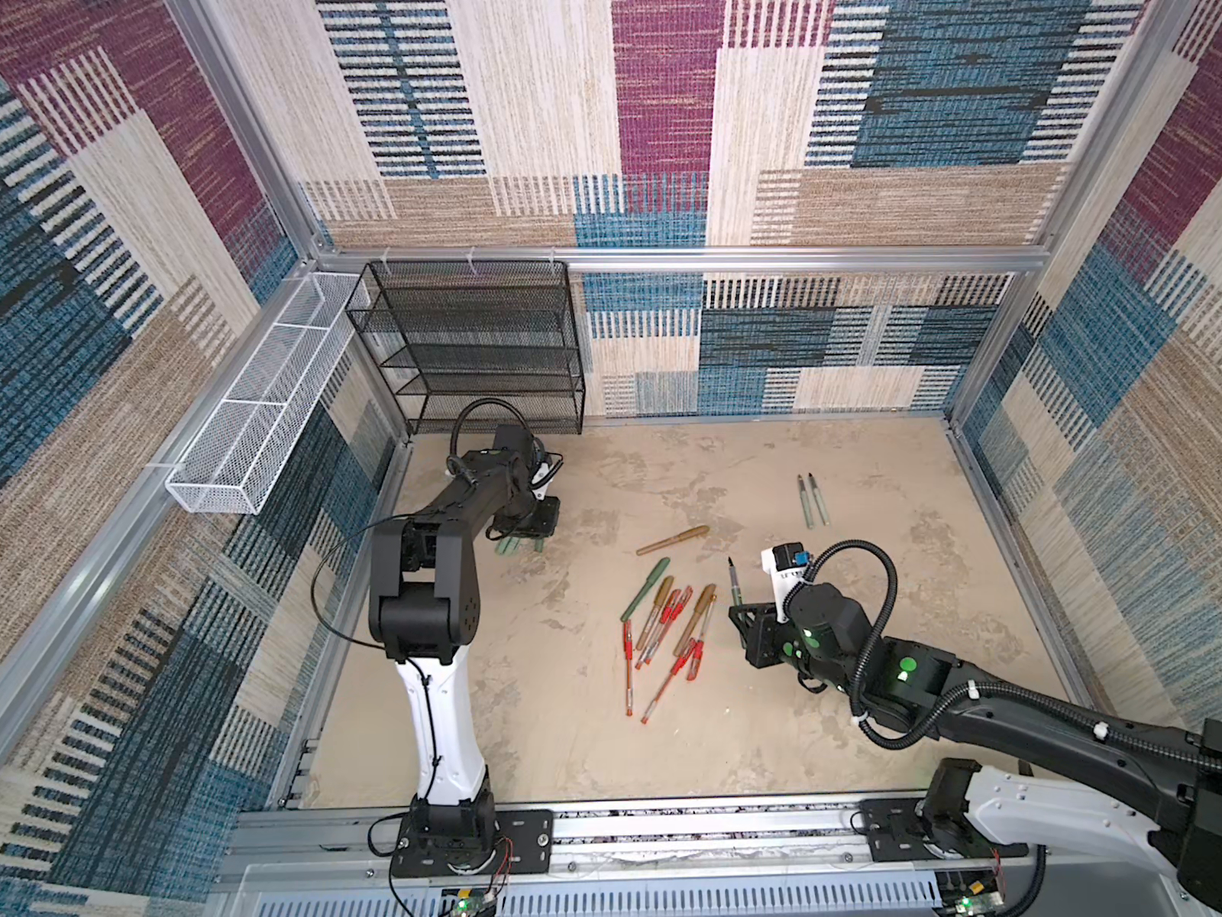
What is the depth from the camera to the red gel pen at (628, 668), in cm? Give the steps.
Edge pixels: (628, 620), (628, 716)
Real size ≈ 14.5 cm
Size in the image = 716 - 620 = 96 px
Focal length ≈ 580 px
Depth = focal length × real size / size in the image = 580 × 14.5 / 96 = 87.6 cm
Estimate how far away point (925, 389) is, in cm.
122.1
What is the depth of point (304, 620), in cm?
92.2
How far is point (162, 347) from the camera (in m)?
0.670
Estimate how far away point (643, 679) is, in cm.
88.5
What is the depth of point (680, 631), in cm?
92.5
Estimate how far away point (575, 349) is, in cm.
107.1
